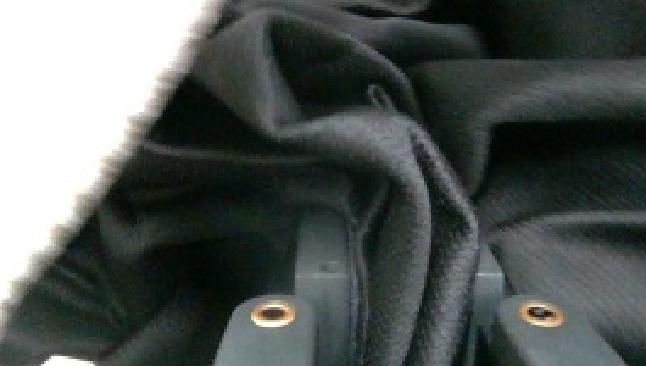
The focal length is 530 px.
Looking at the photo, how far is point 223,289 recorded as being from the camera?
104mm

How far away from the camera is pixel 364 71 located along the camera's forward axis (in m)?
0.097

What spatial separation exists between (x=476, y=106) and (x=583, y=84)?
1.8cm

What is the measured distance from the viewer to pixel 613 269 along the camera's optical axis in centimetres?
8.4

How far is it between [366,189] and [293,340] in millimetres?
32

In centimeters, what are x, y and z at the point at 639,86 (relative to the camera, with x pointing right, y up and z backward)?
(5.4, 1.6, -8.9)

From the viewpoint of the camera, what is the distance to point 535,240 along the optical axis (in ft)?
0.291

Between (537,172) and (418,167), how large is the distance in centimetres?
2.5

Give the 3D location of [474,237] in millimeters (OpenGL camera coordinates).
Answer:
(23, -8, -80)

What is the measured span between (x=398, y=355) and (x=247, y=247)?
0.120 feet

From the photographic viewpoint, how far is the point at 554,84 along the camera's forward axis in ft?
0.303

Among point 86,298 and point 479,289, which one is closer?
point 479,289

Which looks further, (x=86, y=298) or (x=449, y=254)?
(x=86, y=298)

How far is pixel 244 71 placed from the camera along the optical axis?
0.089 m

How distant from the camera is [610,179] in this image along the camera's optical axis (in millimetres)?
90

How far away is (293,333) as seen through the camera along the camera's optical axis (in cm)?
6.7

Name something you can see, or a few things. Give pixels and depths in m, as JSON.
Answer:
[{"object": "dark cloth", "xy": [420, 223], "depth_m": 0.080}]
